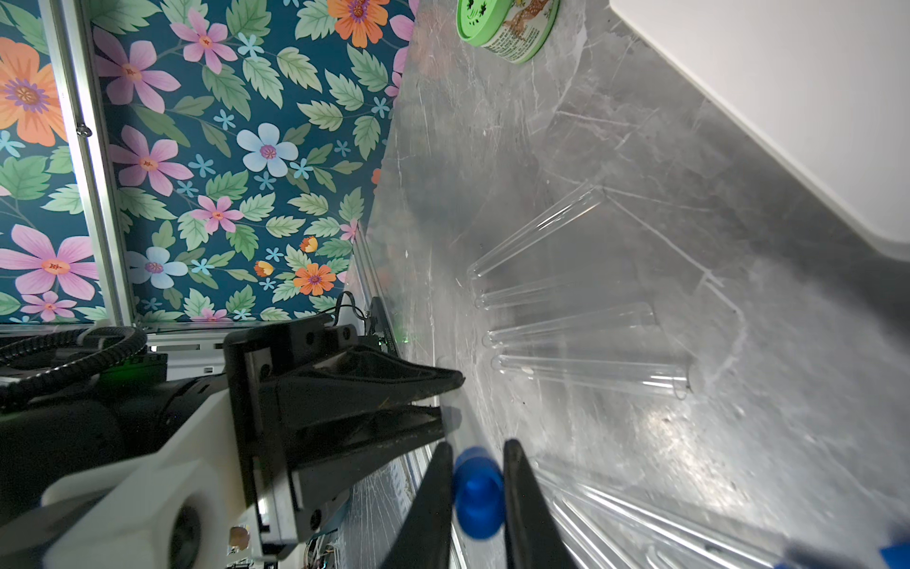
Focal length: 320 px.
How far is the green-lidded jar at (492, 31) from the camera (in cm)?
25.0
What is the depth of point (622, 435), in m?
0.18
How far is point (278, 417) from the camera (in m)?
0.15
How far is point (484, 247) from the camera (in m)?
0.30
